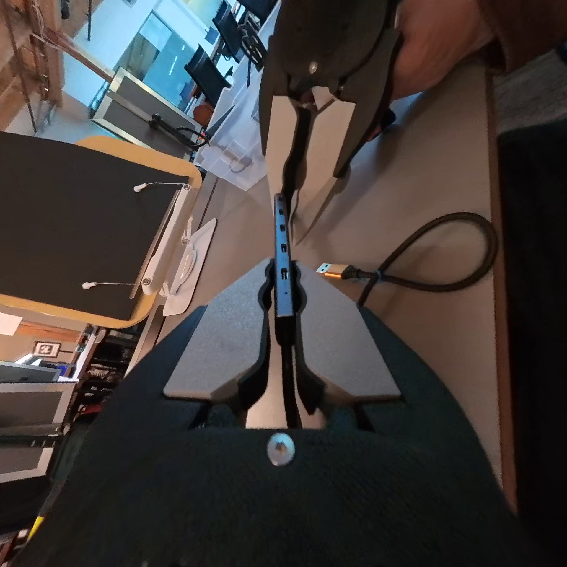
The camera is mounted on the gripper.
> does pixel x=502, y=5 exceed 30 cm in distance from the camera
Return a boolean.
false
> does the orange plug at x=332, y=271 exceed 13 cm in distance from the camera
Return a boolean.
true
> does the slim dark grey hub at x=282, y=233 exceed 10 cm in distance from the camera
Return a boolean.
true
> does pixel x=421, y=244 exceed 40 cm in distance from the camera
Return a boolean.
false
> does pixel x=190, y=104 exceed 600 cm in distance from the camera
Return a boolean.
false
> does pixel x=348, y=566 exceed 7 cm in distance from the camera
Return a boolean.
false
